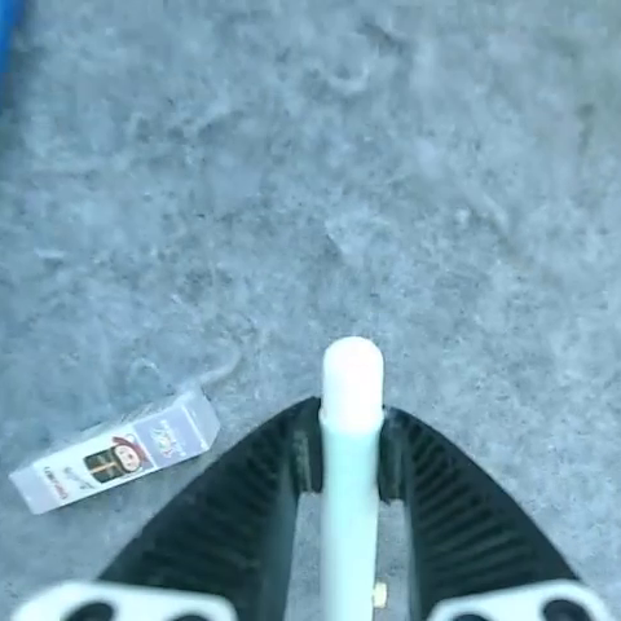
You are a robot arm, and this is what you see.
Operator: Report the longest visible dimension of the eraser at pixel [164, 434]. Answer in m. Digits only.
Robot: 0.061
Operator: How wide is the eraser at pixel [164, 434], for grasping purposes, in m? Digits only.
Robot: 0.018
Operator: So how far away from us is the eraser at pixel [164, 434] in this picture, in m? Digits only.
Robot: 0.168
